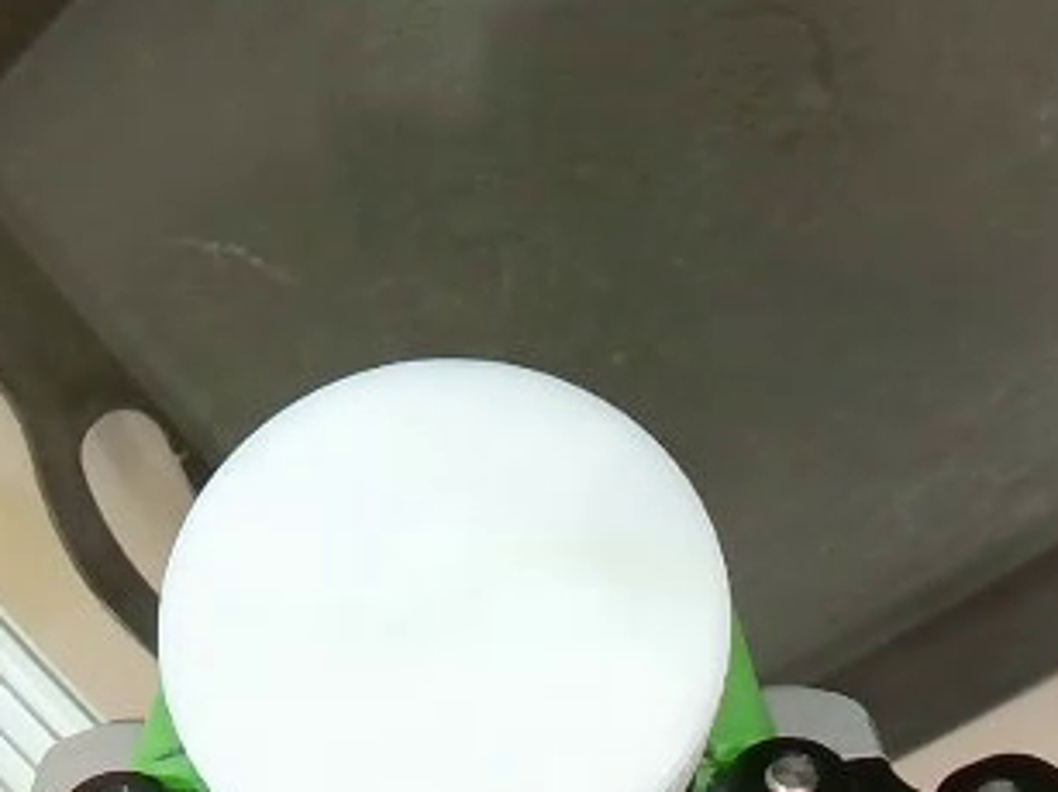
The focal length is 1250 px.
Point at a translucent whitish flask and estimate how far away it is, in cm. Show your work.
Pixel: (446, 607)
Opposite edges: (177, 724), (711, 724)
Size in the image = 711 - 177 = 534 px
Actual size ~ 4.6 cm
Distance from the camera = focal length * actual size / size in the image = 1250 * 4.6 / 534 = 10.8 cm
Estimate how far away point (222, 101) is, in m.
0.290
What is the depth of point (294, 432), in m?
0.114
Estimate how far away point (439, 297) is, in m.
0.296
